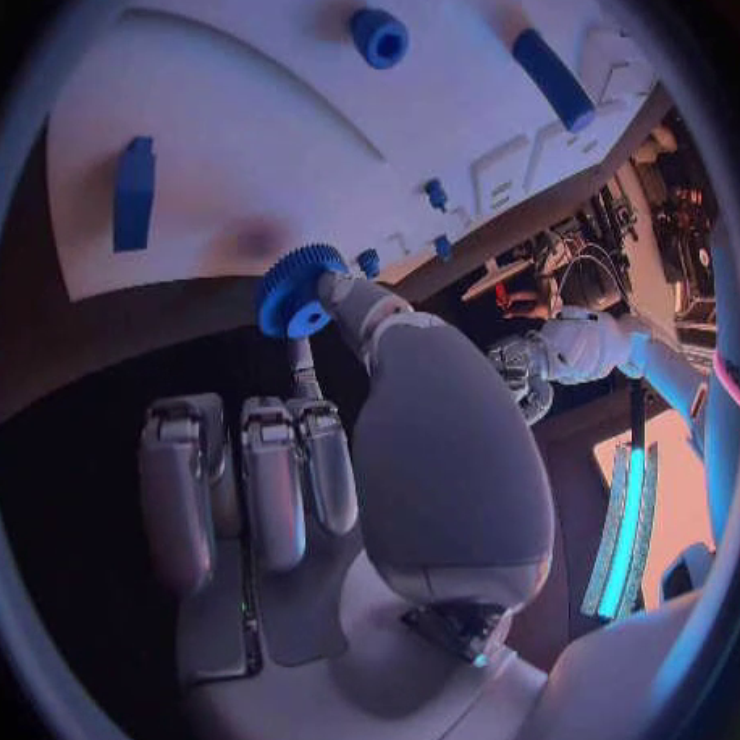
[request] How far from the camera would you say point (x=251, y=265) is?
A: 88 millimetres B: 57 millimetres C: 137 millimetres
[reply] C
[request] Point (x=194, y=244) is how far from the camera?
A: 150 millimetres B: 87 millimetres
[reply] B
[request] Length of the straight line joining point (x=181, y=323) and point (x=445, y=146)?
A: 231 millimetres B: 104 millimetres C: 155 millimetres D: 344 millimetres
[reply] A
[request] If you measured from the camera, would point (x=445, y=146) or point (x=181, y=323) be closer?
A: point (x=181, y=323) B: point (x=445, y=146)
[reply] B
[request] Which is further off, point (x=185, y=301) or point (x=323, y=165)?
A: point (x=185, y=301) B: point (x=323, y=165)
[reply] A
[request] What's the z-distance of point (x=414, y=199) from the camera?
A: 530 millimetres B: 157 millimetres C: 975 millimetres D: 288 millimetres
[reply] B
